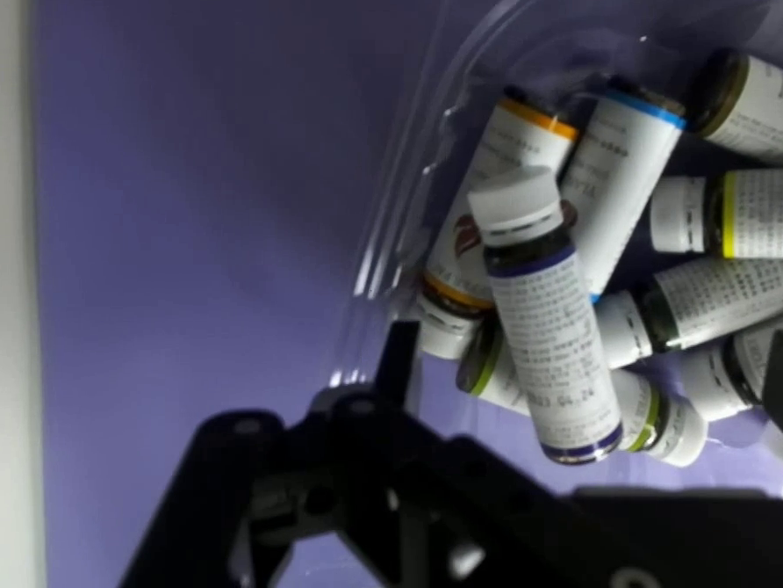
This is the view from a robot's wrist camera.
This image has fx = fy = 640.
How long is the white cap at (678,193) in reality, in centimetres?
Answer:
Around 2.1 centimetres.
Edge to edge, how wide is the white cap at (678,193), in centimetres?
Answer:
Around 1.4 centimetres.
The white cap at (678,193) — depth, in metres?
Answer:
Around 0.176 metres.
